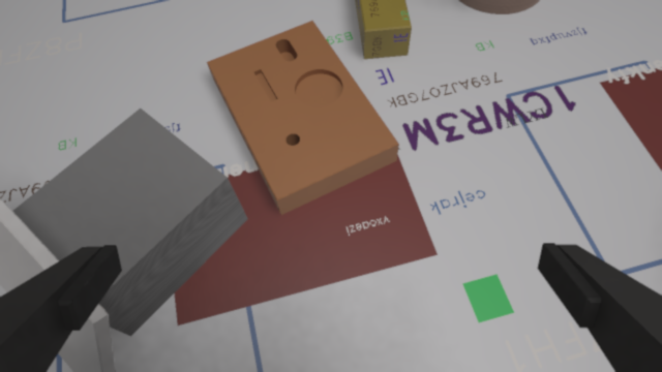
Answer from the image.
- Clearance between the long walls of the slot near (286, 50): 0.008 m
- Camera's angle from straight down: 28 deg
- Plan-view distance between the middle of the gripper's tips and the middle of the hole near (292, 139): 0.101 m
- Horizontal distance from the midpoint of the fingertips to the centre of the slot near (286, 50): 0.161 m
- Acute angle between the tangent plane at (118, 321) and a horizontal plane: 90 deg
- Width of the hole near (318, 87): 0.025 m
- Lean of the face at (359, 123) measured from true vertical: 90 deg
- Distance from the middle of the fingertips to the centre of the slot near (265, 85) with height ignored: 0.139 m
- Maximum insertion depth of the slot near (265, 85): 0.003 m
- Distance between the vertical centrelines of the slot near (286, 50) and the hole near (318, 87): 0.033 m
